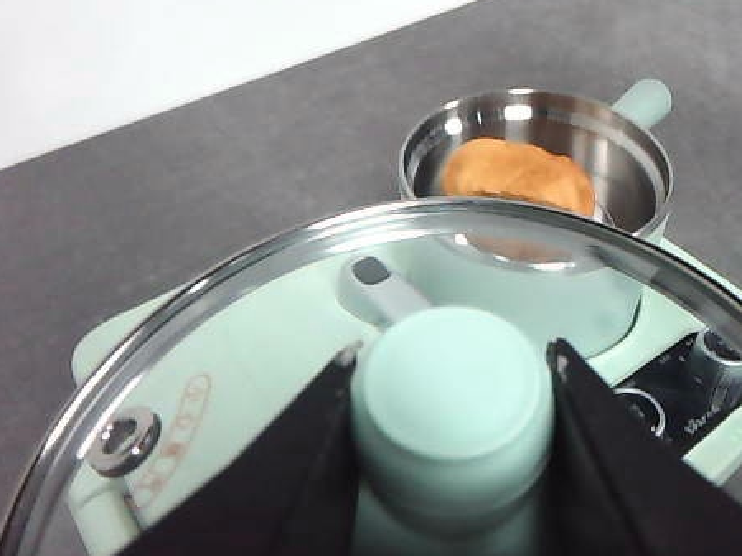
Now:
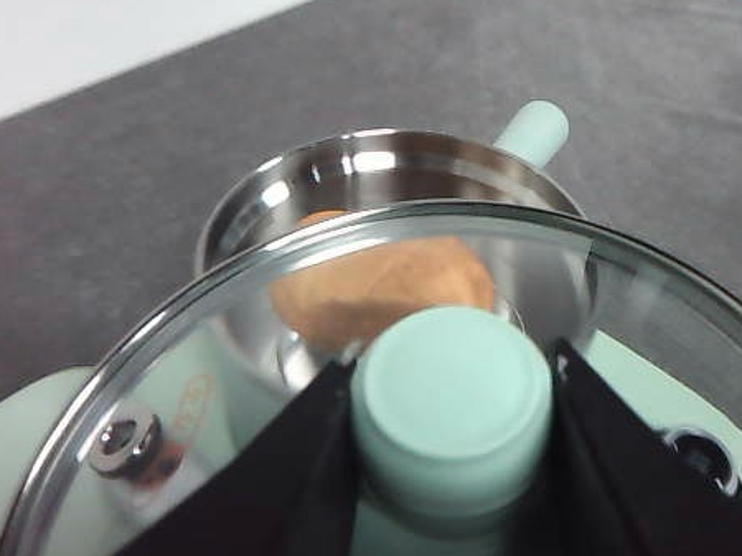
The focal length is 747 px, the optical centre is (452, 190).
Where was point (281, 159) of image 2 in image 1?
[458, 102]
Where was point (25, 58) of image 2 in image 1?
[268, 36]
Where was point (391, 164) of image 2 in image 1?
[529, 115]
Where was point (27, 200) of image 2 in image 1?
[267, 138]
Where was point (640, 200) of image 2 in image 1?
[741, 174]
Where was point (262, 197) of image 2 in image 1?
[445, 126]
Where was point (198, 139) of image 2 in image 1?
[387, 104]
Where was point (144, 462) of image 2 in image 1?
moved
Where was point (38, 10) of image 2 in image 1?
[281, 1]
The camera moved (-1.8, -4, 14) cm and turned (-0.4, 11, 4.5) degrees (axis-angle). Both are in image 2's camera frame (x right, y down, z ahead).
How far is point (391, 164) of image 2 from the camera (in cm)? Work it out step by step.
Match in image 1: (529, 115)
Lens distortion: small
Without the rotation = (529, 115) rotated by (0.4, -11, -4.5) degrees = (379, 110)
Shift in y = 110 − 164 = -54 px
Pixels from centre = 110 − 190 = -80 px
Depth = (focal length × move down − pixels from centre × move ahead) / shift = (747 × (-4) − (-80) × 14) / (-54) = (-2988 − (-1120)) / (-54) = -1868 / (-54) = 34.6 cm
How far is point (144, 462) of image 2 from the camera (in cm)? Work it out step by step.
Match in image 1: it moved, so can't triangulate
Estimated depth ≈ 14.1 cm
